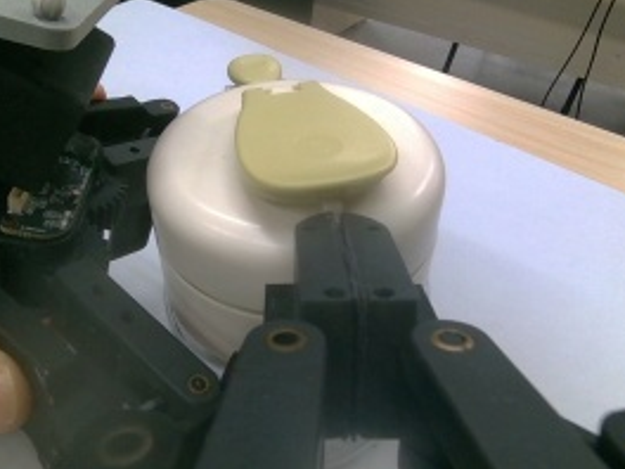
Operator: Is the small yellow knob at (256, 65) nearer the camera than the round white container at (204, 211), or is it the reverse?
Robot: The round white container is closest.
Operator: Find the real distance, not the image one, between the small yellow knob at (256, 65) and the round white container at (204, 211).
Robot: That's roughly 9 centimetres.
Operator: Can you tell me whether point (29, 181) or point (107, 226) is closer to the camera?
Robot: Point (29, 181) is closest.
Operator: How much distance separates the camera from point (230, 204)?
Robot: Roughly 10 centimetres from the viewpoint.
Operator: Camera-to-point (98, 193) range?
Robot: The depth is 15 centimetres.
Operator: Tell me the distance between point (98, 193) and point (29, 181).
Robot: Estimated: 4 centimetres.
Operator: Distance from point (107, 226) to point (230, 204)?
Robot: 7 centimetres or so.
